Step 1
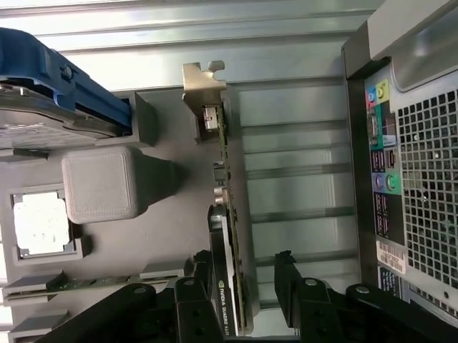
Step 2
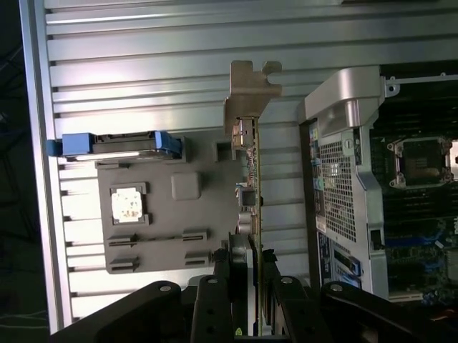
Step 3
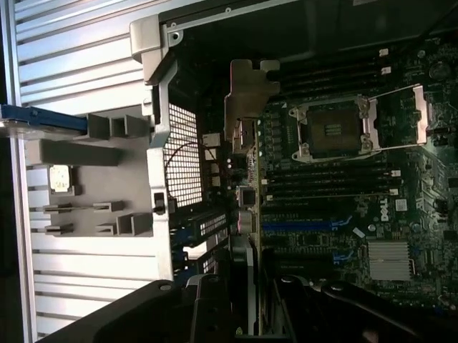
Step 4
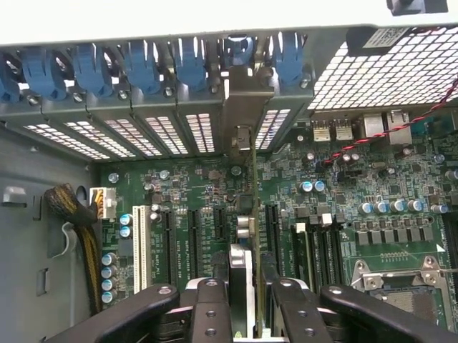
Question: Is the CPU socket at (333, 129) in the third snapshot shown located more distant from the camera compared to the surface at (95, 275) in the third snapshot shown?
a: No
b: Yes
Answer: a

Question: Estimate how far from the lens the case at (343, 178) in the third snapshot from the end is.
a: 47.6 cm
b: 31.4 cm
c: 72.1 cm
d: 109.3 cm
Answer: b

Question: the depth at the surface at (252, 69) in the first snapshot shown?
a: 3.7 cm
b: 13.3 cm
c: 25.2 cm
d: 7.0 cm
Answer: c

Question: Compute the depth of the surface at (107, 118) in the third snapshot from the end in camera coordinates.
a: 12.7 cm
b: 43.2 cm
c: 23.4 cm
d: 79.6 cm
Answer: b

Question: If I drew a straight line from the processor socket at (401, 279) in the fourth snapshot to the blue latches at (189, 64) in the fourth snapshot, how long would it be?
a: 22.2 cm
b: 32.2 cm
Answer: a

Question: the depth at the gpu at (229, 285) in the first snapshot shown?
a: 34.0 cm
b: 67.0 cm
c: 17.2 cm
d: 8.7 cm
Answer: c

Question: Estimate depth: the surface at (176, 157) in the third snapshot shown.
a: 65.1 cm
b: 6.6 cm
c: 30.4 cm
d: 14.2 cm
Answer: c

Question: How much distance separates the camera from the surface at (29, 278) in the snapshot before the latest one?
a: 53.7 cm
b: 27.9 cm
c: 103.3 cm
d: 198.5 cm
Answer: a

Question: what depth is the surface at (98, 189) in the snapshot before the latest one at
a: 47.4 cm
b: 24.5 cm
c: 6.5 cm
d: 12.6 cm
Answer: a

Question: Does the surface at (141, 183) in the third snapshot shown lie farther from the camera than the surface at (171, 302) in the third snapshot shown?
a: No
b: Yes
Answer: b

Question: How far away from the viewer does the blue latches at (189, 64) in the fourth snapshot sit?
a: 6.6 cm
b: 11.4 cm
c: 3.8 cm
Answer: b

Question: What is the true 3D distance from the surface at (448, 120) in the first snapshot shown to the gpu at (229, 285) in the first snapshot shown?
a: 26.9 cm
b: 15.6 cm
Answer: b

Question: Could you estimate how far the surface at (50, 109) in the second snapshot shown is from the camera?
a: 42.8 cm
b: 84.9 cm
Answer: a

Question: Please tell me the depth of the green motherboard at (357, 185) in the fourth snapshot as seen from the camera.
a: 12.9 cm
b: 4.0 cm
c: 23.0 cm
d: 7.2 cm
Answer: c

